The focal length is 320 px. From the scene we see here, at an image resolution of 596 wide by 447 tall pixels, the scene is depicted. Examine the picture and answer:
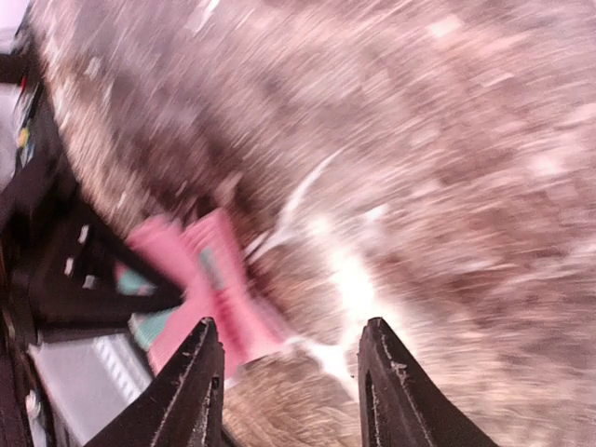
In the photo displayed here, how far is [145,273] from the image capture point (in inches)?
6.12

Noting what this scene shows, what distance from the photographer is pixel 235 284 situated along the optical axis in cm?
15.5

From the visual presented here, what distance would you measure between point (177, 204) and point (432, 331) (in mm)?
159

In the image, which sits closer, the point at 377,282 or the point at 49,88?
the point at 377,282

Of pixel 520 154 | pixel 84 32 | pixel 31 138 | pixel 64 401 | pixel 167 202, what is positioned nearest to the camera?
pixel 520 154

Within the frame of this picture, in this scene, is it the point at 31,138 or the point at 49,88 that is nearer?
the point at 49,88

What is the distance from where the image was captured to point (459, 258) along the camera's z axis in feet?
0.384

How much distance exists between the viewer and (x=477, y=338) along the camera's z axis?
0.116 m

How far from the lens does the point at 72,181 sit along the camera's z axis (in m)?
0.131

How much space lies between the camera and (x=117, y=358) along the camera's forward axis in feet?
0.843

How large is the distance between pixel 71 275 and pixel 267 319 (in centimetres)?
10.2

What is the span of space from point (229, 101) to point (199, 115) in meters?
0.023

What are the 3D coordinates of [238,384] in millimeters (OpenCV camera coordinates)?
(-32, 102, 186)

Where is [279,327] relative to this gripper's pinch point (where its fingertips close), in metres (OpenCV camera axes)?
(-0.006, 0.025, 0.083)

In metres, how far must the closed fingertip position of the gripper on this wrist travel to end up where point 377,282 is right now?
0.067

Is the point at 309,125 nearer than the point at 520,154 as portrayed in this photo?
No

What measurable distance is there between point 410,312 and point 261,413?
121 mm

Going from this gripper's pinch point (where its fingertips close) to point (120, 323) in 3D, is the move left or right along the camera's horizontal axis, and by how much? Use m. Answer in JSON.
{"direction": "left", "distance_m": 0.083}

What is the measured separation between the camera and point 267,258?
6.38 inches

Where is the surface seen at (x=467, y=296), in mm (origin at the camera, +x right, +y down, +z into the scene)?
(74, 30, 117)

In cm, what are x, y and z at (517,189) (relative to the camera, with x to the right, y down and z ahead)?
(8.9, -1.4, 10.3)

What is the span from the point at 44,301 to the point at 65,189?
0.054 meters

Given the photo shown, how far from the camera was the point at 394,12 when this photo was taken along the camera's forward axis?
11.5 cm

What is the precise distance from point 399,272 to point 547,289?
2.61 inches

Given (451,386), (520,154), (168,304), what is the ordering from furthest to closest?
(168,304), (451,386), (520,154)

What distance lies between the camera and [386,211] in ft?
0.428

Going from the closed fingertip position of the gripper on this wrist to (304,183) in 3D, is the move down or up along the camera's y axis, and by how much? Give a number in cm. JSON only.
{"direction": "up", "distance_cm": 4.9}
